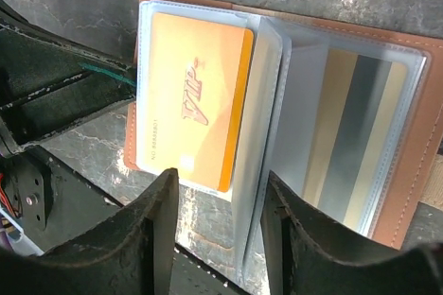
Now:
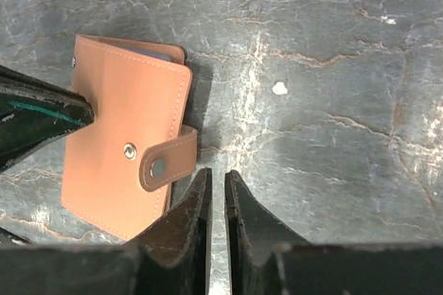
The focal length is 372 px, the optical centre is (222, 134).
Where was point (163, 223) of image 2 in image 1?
on the gripper
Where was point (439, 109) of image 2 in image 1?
out of view
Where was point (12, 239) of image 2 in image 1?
hidden
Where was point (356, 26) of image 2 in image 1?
out of view
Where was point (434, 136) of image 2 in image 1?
out of view
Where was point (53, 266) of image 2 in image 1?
on the gripper
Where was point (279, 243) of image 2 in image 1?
on the gripper
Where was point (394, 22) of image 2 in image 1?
out of view
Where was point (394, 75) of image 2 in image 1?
out of view
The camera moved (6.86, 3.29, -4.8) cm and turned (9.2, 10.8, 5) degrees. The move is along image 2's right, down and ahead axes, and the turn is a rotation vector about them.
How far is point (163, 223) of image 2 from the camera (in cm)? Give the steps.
Match in image 1: it moves with the camera, so can't triangulate
Estimated depth ≈ 9.2 cm
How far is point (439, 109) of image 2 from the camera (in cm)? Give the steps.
Match in image 1: out of view, so can't triangulate
Estimated depth ≈ 15.4 cm
